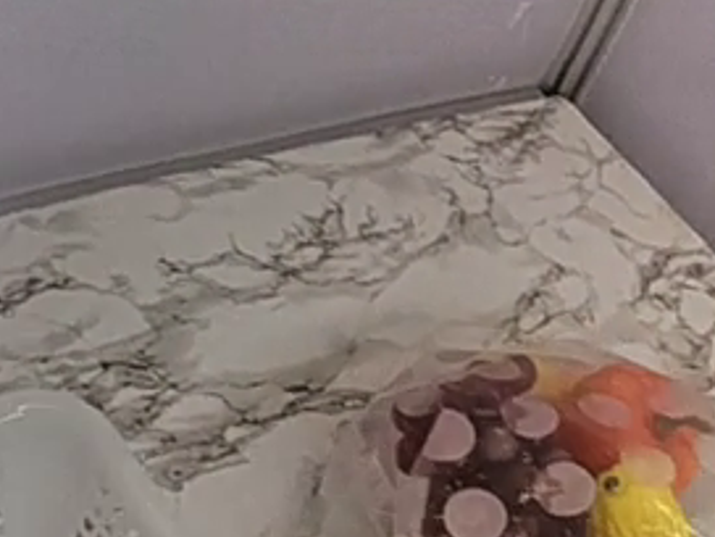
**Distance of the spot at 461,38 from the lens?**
74.5 centimetres.

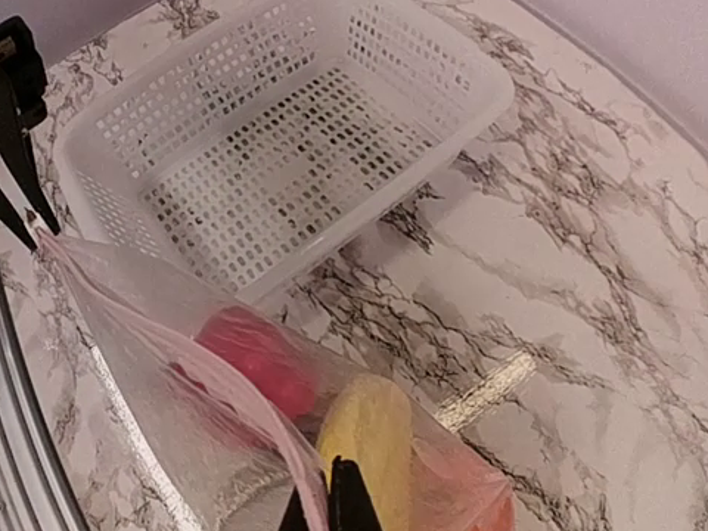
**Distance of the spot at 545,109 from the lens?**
49.7 centimetres.

